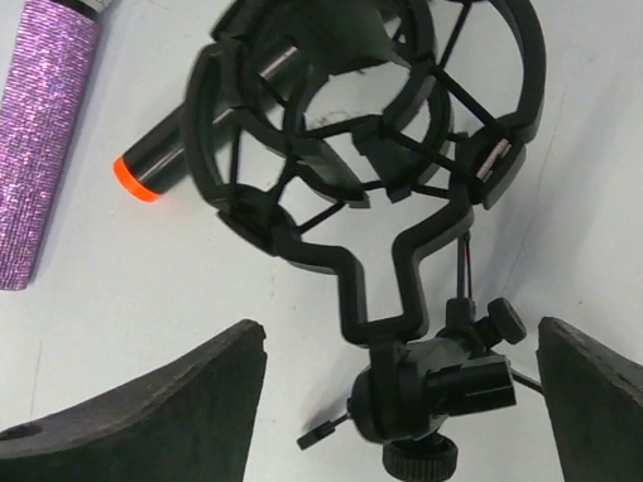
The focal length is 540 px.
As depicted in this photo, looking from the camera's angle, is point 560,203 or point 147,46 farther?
point 147,46

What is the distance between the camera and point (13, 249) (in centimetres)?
37.4

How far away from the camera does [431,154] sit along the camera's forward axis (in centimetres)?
12.6

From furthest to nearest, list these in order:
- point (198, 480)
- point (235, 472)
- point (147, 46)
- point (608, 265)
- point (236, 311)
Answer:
1. point (147, 46)
2. point (236, 311)
3. point (608, 265)
4. point (235, 472)
5. point (198, 480)

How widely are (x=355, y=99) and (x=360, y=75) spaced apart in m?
0.015

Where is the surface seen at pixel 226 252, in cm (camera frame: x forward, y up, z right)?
(35.0, -0.8, -5.7)

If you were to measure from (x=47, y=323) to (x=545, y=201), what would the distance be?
1.089 feet

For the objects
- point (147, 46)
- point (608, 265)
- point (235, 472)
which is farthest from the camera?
point (147, 46)

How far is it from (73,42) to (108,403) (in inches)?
13.32

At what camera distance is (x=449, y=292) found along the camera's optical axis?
0.978 ft

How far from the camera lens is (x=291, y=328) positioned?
329 millimetres

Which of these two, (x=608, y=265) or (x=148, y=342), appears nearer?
(x=608, y=265)

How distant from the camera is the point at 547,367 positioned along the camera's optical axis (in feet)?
0.438

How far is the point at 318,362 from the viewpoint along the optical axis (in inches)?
12.62

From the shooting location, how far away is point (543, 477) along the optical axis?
269mm

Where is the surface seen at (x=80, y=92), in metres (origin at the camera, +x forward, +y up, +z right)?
(0.387, 0.097, -0.156)

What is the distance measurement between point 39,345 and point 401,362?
1.139 feet

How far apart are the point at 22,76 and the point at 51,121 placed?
0.029 metres

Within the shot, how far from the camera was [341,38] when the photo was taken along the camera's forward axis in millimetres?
149

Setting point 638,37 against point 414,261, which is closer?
point 414,261

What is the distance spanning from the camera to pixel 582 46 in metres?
0.287

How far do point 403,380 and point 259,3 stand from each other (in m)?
0.099

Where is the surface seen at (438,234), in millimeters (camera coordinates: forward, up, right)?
(123, 2, 27)
